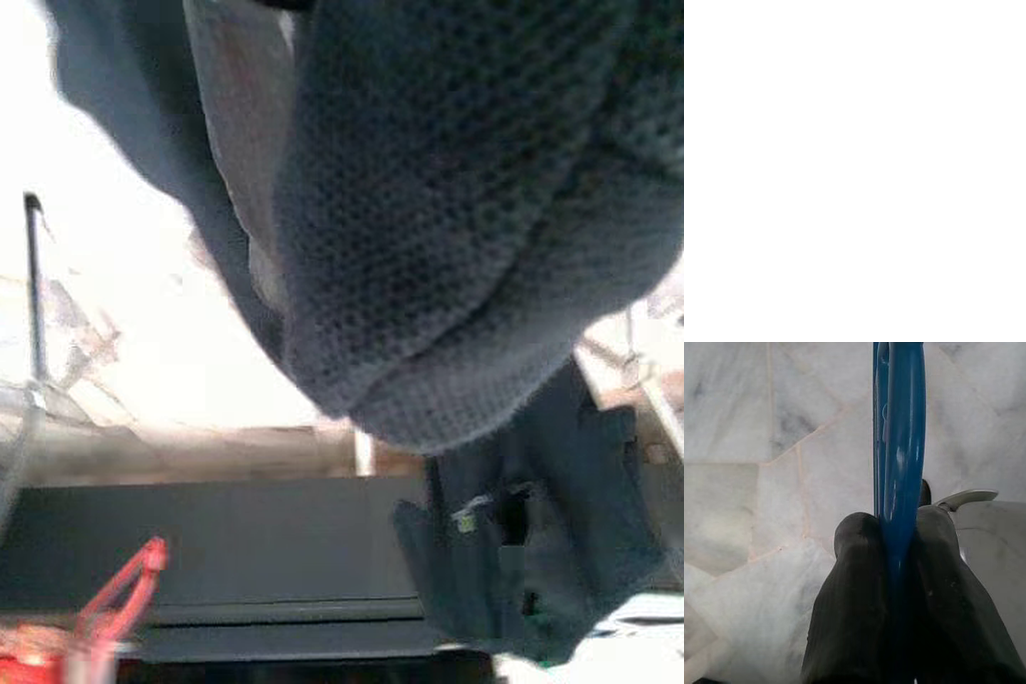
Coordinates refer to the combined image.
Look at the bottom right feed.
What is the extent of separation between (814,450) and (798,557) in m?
0.24

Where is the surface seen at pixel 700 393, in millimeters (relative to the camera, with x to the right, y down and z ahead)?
(-332, -258, 637)

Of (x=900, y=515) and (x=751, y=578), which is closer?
(x=900, y=515)

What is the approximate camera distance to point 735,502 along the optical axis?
665 millimetres

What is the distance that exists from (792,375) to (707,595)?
543 mm

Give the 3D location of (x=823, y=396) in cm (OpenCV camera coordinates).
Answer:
(-6.6, -24.5, 61.2)

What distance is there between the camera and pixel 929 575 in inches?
2.45

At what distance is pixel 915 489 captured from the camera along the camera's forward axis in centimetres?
6.8

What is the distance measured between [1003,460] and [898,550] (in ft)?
2.04

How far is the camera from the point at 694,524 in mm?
686

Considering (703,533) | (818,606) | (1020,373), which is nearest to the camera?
(818,606)

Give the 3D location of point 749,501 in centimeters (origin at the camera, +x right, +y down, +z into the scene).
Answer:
(-23.5, -2.5, 66.1)

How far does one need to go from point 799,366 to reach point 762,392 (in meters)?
0.10

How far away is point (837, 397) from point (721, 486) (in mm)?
322

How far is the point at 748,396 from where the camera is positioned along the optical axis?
62.7 cm

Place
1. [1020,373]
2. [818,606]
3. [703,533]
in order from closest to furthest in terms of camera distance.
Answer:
[818,606] → [1020,373] → [703,533]

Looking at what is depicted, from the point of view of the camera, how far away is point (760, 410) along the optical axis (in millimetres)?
628

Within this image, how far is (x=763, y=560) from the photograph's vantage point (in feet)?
2.23

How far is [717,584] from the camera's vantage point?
703mm

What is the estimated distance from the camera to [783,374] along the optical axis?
61.4cm

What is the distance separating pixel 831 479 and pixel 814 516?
0.293ft

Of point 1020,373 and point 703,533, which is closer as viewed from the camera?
point 1020,373

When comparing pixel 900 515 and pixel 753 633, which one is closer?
pixel 900 515
